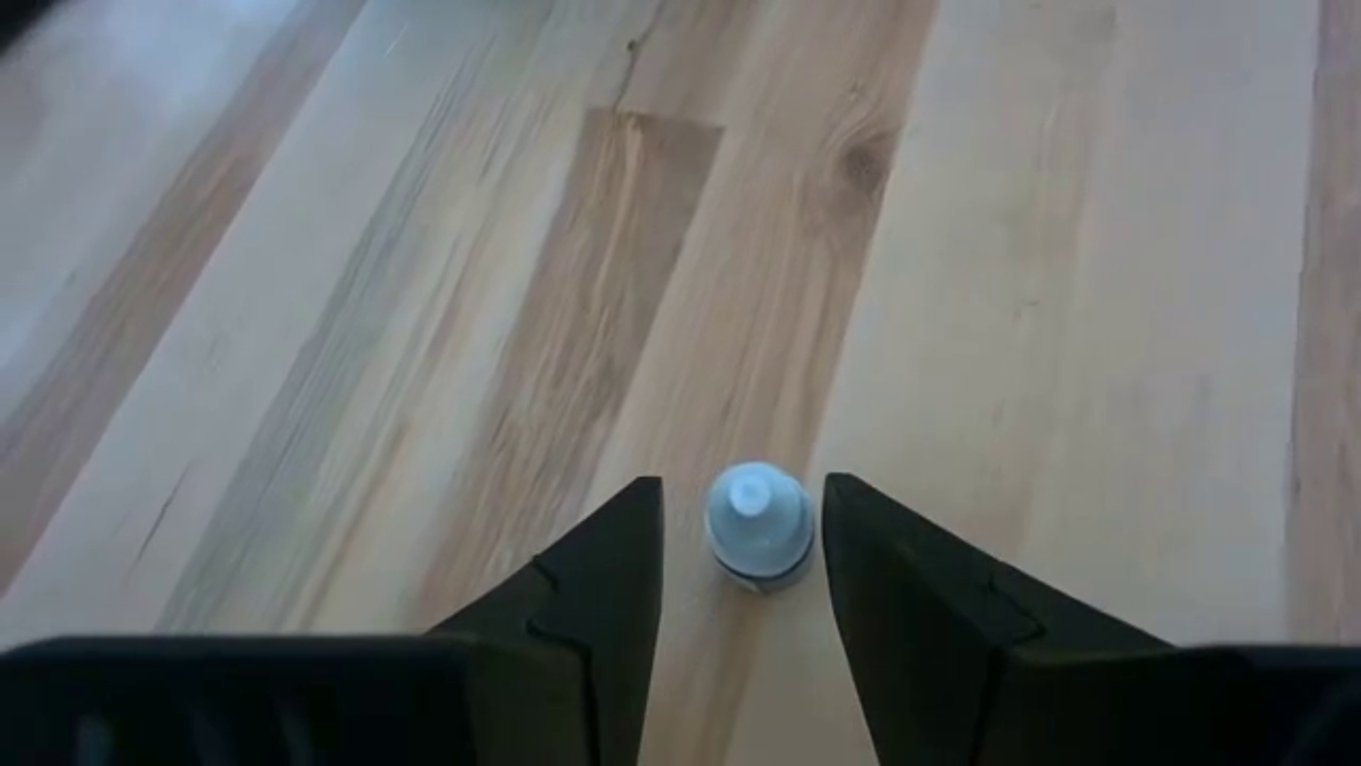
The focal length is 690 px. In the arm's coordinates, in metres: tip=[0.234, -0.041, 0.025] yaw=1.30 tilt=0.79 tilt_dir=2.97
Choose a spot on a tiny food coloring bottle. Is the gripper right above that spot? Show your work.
Tiny food coloring bottle: at (760, 535)
Where the gripper would land: (750, 520)
Gap right in the picture ≈ 0.001 m
Gap up in the picture ≈ -0.002 m
Picture right, in the arm's axes = (cos(yaw), sin(yaw)) = (cos(1.30), sin(1.30)) = (0.267, 0.964)
Picture up, in the arm's axes = (-sin(yaw), cos(yaw)) = (-0.964, 0.267)
Move = gap right × picture right + gap up × picture up = 0.001 × (0.267, 0.964) + (-0.002) × (-0.964, 0.267) = (0.002, 0.000) m
Goal = tip + move = (0.234, -0.041) + (0.002, 0.000) = (0.236, -0.041) m
Distance to move = √(0.002² + 0.000²) = 0.002 m
Lined up (within 0.02 m)? 0.002 < 0.02, so yes
